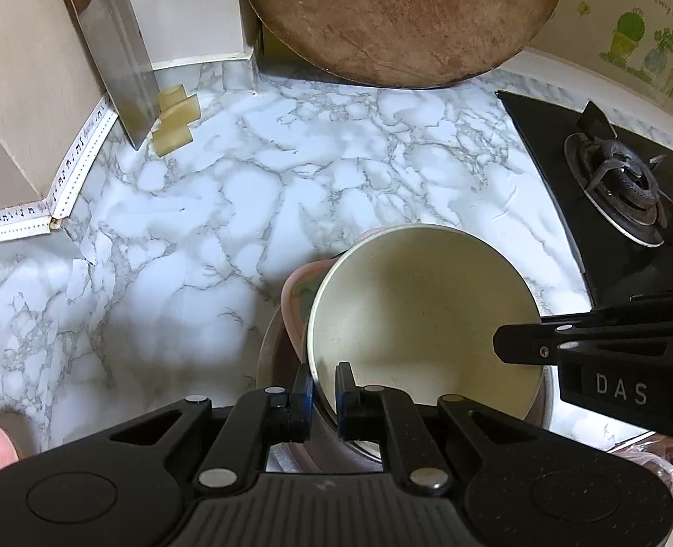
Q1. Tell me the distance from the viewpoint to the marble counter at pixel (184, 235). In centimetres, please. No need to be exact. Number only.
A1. 31

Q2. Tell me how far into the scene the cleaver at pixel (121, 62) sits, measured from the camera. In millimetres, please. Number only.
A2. 290

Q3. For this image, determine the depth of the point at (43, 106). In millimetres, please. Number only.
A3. 205

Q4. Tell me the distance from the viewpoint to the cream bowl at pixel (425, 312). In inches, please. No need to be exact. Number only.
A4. 8

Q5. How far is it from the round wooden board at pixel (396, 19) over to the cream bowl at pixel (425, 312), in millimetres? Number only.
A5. 355

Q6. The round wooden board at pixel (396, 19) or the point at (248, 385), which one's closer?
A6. point at (248, 385)

